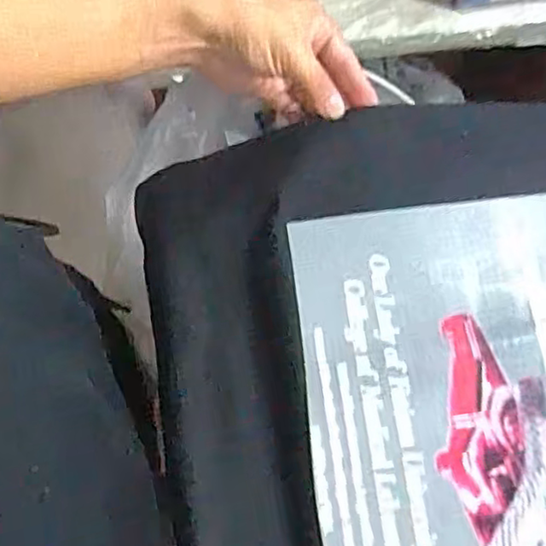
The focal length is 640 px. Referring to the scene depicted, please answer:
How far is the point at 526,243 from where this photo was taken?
457mm

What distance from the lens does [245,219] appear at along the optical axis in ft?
1.458

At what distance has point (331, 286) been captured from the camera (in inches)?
17.29

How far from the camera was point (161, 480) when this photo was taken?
1.427 feet

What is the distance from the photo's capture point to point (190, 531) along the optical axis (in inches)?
16.88

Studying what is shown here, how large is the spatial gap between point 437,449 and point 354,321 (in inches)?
3.74

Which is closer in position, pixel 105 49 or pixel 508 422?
pixel 105 49

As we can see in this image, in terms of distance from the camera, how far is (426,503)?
0.423 metres

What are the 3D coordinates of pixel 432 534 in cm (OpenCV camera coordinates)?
(9.8, 16.1, 41.9)

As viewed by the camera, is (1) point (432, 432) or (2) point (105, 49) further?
(1) point (432, 432)

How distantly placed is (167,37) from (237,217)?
12.9 cm

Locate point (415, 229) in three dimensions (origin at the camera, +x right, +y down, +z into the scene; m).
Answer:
(0.098, -0.031, 0.450)

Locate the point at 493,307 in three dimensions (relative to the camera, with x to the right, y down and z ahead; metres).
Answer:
(0.149, 0.022, 0.449)

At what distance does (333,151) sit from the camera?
0.443 meters

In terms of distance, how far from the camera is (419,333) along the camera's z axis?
1.452 feet

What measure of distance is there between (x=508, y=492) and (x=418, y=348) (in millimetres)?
102

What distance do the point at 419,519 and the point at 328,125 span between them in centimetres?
26.1

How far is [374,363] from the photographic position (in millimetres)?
436

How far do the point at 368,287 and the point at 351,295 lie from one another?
0.014 meters

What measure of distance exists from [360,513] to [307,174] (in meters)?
0.220

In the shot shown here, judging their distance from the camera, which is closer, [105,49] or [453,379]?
[105,49]
